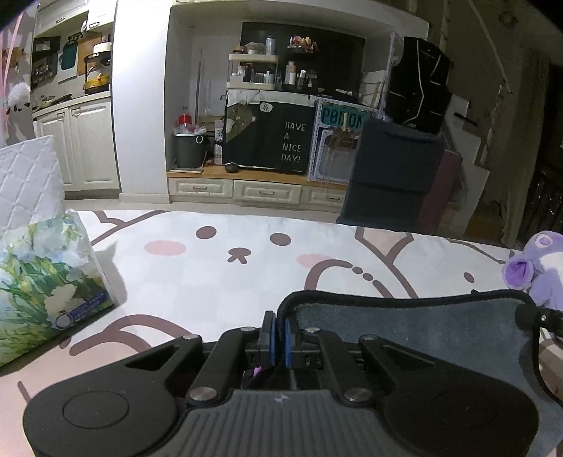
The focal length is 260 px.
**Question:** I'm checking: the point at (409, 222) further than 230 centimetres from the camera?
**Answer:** no

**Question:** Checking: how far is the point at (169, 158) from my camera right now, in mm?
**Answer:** approx. 1705 millimetres

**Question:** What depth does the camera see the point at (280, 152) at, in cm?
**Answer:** approx. 175.2 centimetres

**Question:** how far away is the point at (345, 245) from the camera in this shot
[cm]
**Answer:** approx. 31.2 centimetres

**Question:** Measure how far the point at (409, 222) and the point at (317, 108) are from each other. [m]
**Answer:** approx. 0.998 metres

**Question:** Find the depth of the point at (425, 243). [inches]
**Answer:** approx. 13.5 inches

